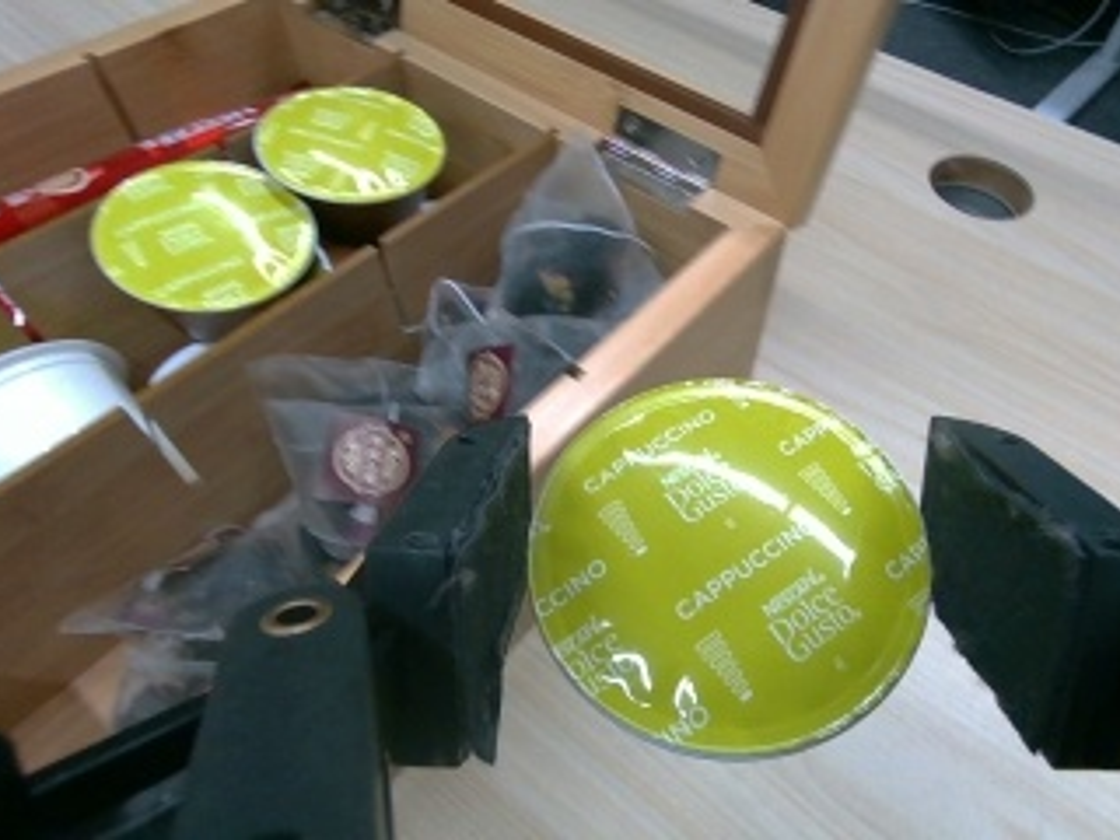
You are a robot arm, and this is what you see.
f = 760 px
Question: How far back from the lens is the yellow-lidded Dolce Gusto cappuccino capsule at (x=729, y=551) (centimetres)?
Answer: About 8.8 cm

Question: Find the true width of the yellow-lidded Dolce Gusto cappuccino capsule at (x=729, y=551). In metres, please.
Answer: About 0.047 m

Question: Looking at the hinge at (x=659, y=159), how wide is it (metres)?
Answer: About 0.021 m

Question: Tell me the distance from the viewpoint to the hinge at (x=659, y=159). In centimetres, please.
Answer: About 23.2 cm

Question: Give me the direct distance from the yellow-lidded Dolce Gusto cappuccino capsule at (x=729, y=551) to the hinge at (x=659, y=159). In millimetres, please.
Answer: About 172 mm

